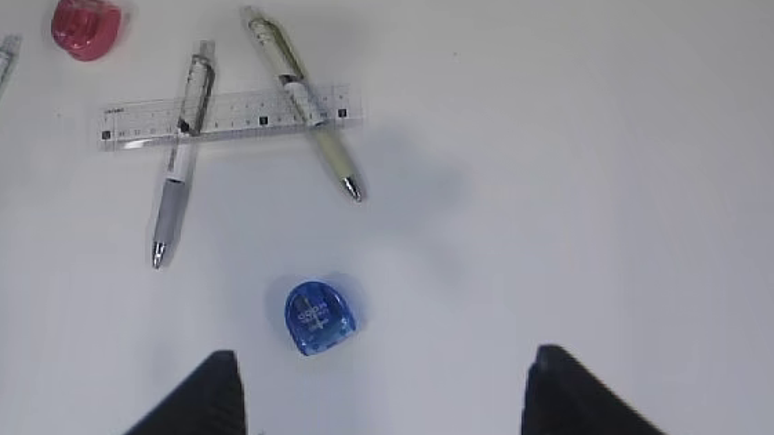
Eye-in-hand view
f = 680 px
(1) If this photo were flipped horizontally, which side of the blue pencil sharpener at x=320, y=321 would the pink pencil sharpener at x=84, y=20 appear on, right or left? Answer in JSON.
Solution: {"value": "right"}
(2) Which object has less sideways clearance from the picture's right border, the blue pencil sharpener at x=320, y=321 or the pink pencil sharpener at x=84, y=20? Answer in JSON.
Solution: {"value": "the blue pencil sharpener"}
